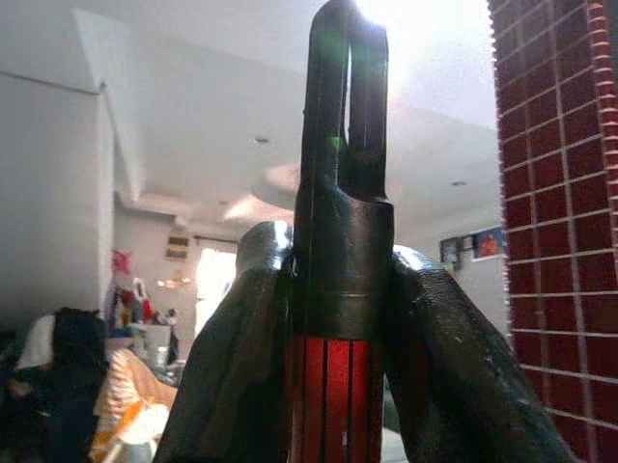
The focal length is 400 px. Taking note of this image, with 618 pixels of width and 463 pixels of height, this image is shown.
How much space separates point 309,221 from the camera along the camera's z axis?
7.8 centimetres

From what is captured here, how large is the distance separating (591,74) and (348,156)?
1.933ft

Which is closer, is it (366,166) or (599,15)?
(366,166)

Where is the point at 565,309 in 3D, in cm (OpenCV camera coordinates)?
(32.0, 9.7, 49.6)

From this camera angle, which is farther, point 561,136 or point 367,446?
point 561,136

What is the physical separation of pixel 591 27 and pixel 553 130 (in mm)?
138

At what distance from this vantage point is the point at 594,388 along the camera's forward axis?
0.452 meters

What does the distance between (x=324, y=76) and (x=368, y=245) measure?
36 mm

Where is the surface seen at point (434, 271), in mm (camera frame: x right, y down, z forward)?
(23, 7, 76)

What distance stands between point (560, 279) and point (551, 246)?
46 millimetres

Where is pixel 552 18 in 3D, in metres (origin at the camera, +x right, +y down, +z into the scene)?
(0.354, -0.320, 0.576)

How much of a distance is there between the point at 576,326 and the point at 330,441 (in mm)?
518

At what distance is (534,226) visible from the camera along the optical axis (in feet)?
1.816

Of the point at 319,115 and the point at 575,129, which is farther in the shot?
the point at 575,129

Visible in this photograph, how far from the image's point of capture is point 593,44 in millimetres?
513

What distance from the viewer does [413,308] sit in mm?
70

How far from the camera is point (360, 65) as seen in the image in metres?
0.081

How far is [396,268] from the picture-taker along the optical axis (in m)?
0.080

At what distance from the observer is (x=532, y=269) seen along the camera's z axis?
547 millimetres

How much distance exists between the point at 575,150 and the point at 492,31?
0.310 meters

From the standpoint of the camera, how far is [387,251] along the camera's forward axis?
79 mm
